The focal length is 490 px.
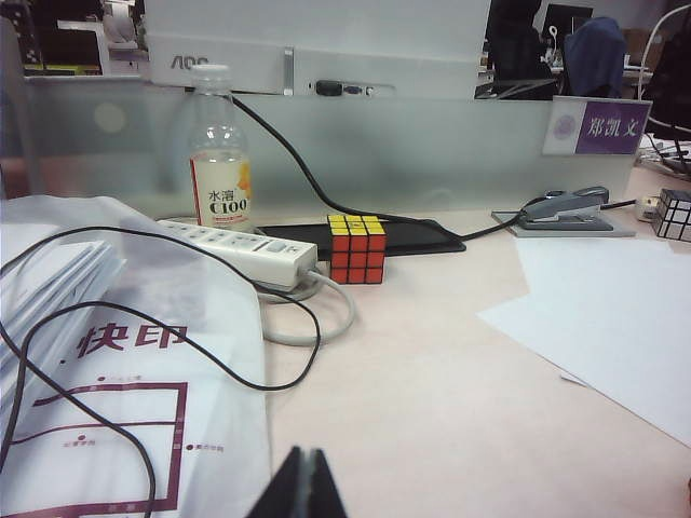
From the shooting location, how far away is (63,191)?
60.8cm

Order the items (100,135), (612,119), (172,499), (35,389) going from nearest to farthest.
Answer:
(172,499) → (35,389) → (100,135) → (612,119)

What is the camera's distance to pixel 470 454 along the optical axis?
1.065 feet

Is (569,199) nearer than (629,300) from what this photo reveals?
No

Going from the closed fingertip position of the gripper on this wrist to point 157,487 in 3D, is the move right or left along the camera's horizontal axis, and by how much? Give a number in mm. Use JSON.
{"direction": "left", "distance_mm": 94}

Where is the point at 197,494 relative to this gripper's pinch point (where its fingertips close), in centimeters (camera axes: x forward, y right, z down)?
(16.7, -7.5, 8.7)

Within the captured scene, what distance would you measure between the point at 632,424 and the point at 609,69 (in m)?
3.556

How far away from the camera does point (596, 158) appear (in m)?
0.794

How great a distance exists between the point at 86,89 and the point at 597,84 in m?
3.522

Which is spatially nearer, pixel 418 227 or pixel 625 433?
pixel 625 433

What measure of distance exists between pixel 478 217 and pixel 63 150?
56.5 cm

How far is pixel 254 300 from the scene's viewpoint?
16.83 inches

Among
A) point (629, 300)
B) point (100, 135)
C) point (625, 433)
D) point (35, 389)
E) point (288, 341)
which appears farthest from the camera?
point (100, 135)

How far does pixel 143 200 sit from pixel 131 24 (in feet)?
11.305

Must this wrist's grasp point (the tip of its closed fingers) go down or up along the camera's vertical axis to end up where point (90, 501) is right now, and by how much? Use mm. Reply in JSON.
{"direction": "down", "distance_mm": 82}

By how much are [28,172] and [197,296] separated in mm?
302

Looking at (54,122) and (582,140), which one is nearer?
(54,122)

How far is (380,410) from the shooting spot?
0.356 m

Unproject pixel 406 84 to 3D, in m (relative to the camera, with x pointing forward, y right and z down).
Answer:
(0.804, 0.084, -0.288)

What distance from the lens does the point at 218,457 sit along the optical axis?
288mm

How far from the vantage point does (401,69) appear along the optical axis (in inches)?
31.22

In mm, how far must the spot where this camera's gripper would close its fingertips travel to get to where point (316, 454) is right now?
238

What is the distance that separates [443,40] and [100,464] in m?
0.756

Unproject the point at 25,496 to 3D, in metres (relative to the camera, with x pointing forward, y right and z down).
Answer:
(0.242, -0.164, 0.118)

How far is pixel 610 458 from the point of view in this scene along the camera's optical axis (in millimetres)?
328

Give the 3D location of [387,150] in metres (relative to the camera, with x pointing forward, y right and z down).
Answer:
(0.706, 0.046, -0.158)

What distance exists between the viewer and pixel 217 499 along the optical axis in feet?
0.877
